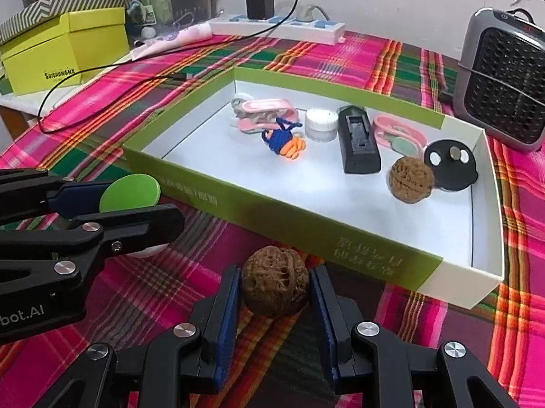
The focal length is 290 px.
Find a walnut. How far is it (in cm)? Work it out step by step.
Location: (275, 275)
Edge pixels: (275, 247), (275, 318)
Apparent size = 318 − 247 = 71 px
True size ≈ 2.8 cm
Distance = focal length × true size ÷ apparent size = 290 × 2.8 ÷ 71 = 11.4 cm
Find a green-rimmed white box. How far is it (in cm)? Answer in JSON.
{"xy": [196, 147], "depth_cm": 23.0}
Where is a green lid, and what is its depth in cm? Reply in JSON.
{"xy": [130, 192], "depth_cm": 13.0}
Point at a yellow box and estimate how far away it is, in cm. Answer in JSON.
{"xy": [72, 42], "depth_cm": 32.6}
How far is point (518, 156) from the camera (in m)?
0.22
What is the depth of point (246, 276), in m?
0.11
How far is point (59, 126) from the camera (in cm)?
28.8
